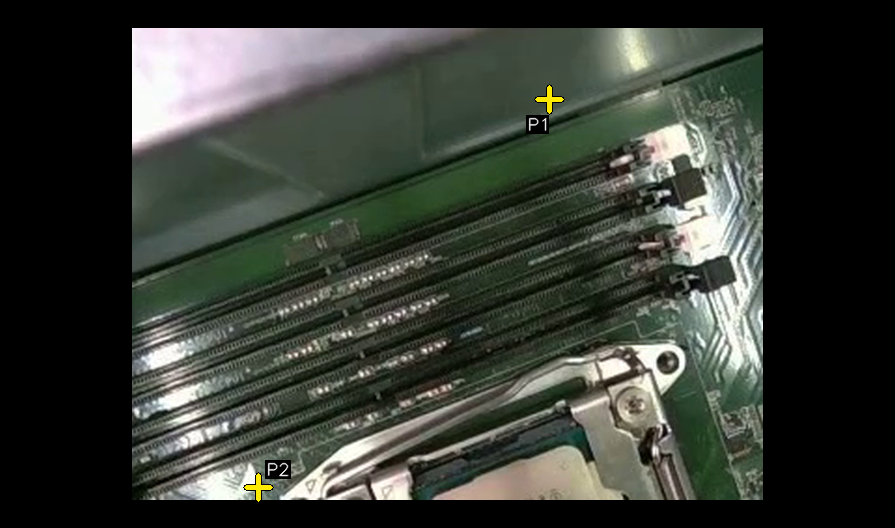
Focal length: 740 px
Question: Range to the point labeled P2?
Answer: Roughly 17.4 centimetres

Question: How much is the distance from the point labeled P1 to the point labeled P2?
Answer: Roughly 11.0 centimetres

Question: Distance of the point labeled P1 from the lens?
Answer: Roughly 13.9 centimetres

